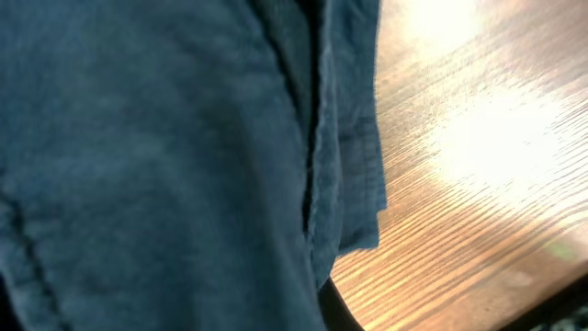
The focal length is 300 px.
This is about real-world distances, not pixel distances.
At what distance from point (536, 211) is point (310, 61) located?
30.0 cm

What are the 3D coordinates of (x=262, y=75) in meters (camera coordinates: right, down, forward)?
(-0.025, -0.070, 0.231)

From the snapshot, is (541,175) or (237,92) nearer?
(237,92)

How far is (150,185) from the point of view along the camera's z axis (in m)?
0.224

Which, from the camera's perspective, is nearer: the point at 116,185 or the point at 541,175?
the point at 116,185

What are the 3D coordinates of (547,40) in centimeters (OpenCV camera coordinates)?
(22.7, -11.3, 26.6)

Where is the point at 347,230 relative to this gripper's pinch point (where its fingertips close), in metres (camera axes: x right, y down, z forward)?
(0.050, 0.026, 0.184)

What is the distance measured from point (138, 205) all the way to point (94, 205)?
0.101ft

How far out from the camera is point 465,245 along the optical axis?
32.0 cm

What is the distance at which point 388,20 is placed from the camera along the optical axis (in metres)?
0.236

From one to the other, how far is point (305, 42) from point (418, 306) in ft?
0.997

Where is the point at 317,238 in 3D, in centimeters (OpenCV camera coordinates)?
(2.0, 6.5, 27.0)

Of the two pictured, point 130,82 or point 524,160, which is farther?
point 524,160

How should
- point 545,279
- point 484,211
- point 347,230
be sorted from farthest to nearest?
point 545,279, point 484,211, point 347,230

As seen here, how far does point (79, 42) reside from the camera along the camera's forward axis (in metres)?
0.203

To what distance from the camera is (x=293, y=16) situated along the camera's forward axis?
22.4cm

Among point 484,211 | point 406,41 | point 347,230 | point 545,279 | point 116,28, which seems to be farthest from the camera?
point 545,279

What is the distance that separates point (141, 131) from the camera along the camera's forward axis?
0.722 ft

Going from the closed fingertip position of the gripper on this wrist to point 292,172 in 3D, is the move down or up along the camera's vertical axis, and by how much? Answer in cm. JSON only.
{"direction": "up", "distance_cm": 2.9}

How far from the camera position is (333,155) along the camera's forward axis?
25.6cm

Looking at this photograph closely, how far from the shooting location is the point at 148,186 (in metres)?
0.223

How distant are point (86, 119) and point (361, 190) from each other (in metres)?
0.226

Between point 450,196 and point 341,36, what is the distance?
18.9 cm

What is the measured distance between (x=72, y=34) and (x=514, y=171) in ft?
1.320

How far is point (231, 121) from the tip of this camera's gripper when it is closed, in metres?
0.158

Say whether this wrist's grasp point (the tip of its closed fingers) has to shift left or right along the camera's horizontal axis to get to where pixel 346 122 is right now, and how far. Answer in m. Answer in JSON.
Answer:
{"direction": "right", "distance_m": 0.045}

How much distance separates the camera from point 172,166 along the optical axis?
8.88 inches
